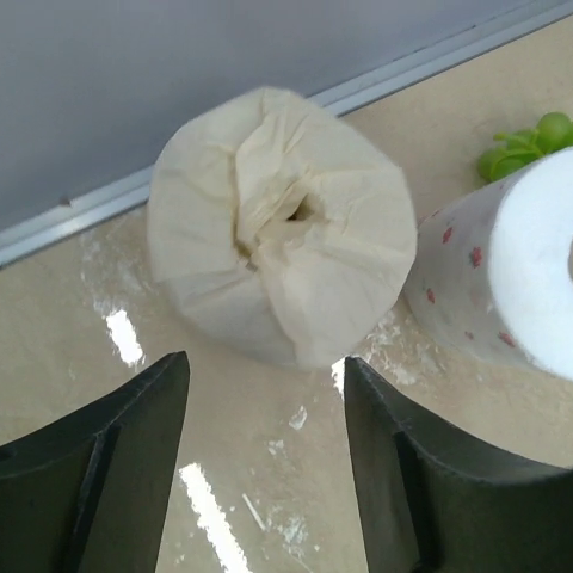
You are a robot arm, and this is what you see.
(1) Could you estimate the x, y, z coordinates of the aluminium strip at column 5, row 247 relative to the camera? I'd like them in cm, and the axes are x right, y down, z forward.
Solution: (-19.0, -2.8, 30.6)
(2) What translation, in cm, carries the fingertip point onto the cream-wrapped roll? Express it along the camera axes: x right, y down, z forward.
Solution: (0.4, -5.3, 4.5)
